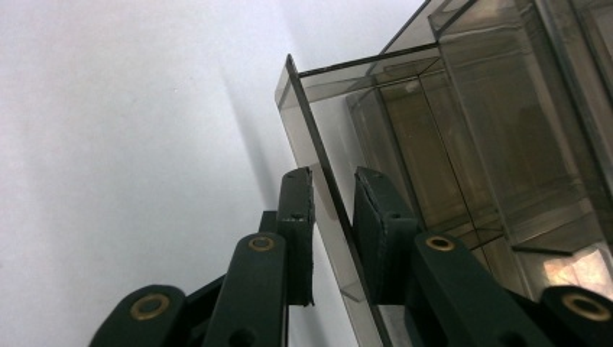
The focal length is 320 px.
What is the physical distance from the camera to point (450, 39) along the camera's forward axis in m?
0.096

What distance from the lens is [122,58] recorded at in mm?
149

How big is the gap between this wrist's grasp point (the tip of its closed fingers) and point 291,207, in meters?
0.034

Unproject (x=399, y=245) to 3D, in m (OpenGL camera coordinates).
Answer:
(0.022, -0.017, -0.074)

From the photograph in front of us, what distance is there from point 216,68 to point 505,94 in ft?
0.419

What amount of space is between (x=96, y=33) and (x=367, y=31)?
0.141 metres

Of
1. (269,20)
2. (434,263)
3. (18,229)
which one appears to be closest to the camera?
(434,263)

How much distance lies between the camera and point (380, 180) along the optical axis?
9.3cm

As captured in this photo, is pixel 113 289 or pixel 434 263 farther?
pixel 113 289

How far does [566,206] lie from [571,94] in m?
0.028

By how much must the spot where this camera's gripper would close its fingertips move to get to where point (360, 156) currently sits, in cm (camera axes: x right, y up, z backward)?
(2.0, 1.5, -5.5)

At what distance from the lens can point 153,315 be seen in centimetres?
5.2

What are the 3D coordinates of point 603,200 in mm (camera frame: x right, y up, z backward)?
(66, -6, -69)

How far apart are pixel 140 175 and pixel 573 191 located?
0.155m

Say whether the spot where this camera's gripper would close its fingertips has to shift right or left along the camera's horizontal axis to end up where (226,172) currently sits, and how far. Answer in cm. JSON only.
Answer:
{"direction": "left", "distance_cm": 4.7}

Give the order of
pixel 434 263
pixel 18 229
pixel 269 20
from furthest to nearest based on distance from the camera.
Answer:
1. pixel 269 20
2. pixel 18 229
3. pixel 434 263

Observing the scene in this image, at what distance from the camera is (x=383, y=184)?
90mm

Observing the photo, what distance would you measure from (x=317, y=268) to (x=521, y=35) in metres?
0.121

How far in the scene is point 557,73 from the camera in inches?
2.77

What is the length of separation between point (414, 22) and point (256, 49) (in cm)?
8.7

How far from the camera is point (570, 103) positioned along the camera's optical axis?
6.9cm

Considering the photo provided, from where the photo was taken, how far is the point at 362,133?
0.162 meters

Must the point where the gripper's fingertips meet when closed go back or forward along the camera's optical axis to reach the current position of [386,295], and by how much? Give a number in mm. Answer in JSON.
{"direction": "back", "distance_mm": 35}

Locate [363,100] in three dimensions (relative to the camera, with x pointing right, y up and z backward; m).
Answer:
(0.028, 0.035, -0.151)

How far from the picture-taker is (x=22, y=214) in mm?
131

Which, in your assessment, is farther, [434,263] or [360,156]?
[360,156]

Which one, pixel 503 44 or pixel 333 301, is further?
pixel 333 301
